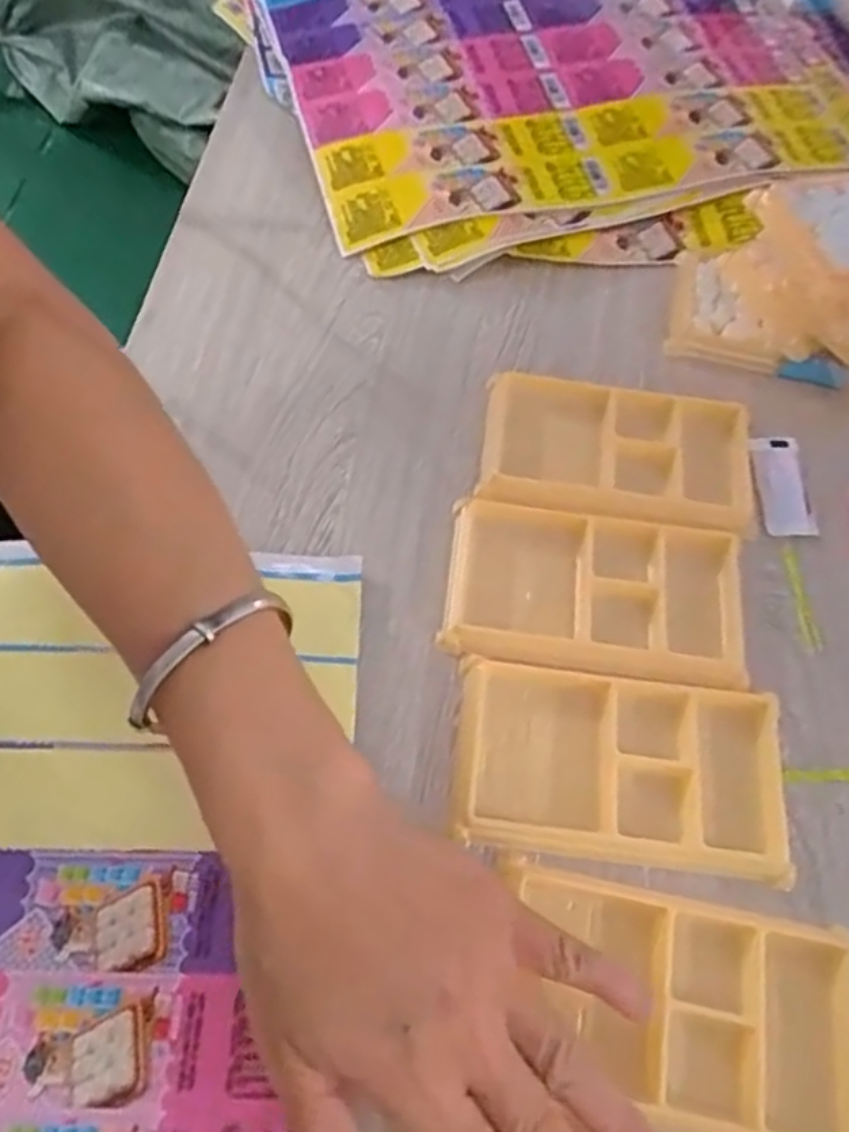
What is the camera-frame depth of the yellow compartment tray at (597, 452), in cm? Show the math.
Opposite edges: (484, 433), (750, 470)
Physical size across the view ≈ 14.0 cm
Apparent size = sqrt((750 - 484)^2 + (470 - 433)^2) = 269 px
Focal length ≈ 810 px
Depth = focal length * physical size / apparent size = 810 * 14.0 / 269 = 42.2 cm
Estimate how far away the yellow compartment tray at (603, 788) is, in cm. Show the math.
Opposite edges: (454, 751), (784, 792)
Physical size across the view ≈ 13.7 cm
Apparent size = sqrt((784 - 454)^2 + (792 - 751)^2) = 333 px
Depth = focal length * physical size / apparent size = 810 * 13.7 / 333 = 33.3 cm
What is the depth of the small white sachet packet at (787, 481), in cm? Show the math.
Opposite edges: (771, 437), (793, 537)
Physical size across the view ≈ 5.2 cm
Apparent size = sqrt((793 - 771)^2 + (537 - 437)^2) = 102 px
Depth = focal length * physical size / apparent size = 810 * 5.2 / 102 = 41.3 cm
